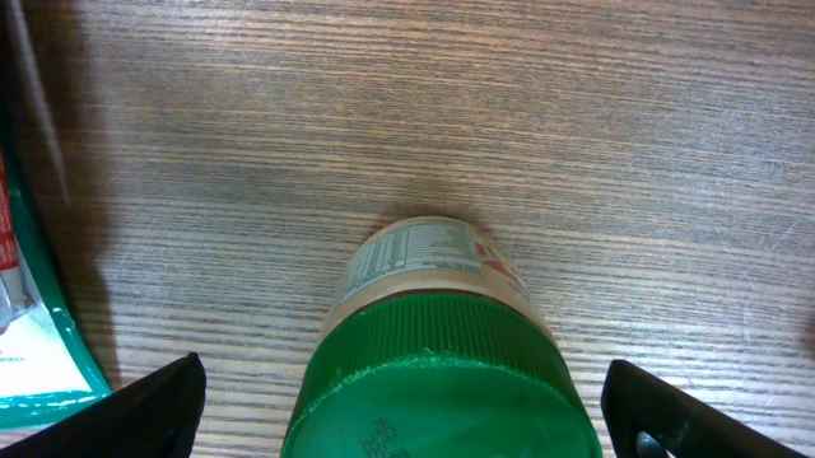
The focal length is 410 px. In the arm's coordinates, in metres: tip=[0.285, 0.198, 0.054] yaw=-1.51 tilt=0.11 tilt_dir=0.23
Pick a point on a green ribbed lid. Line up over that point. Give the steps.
Green ribbed lid: pixel (437, 381)
Spot straight below the gripper: (402, 379)
Error right in the picture ≈ 0.006 m
Error up in the picture ≈ 0.015 m
Picture right, in the arm's axes = (cos(yaw), sin(yaw)) = (cos(-1.51), sin(-1.51)) = (0.061, -0.998)
Picture up, in the arm's axes = (-sin(yaw), cos(yaw)) = (0.998, 0.061)
Move = error right * picture right + error up * picture up = 0.006 * (0.061, -0.998) + 0.015 * (0.998, 0.061) = (0.015, -0.005) m
New position = tip + move = (0.285, 0.198) + (0.015, -0.005) = (0.300, 0.193) m
Distance to move = sqrt(0.015^2 + (-0.005)^2) = 0.016 m
Lined up already (within 0.02 m)? 0.016 < 0.02, so yes
